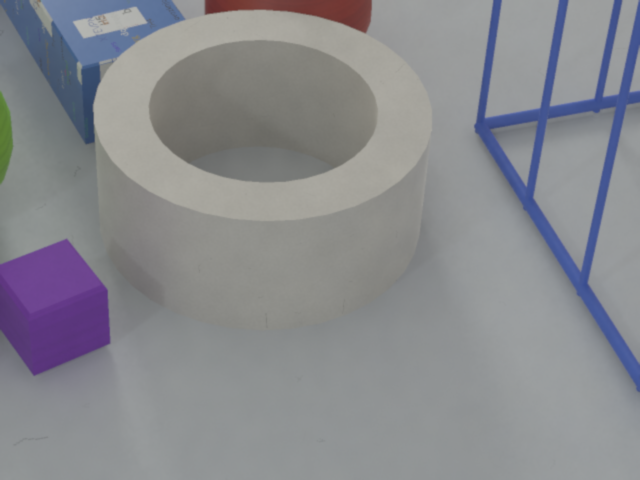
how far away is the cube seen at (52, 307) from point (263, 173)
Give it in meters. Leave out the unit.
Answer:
0.119
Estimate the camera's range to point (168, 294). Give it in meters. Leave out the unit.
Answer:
0.544
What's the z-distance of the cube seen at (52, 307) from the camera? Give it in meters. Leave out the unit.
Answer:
0.510
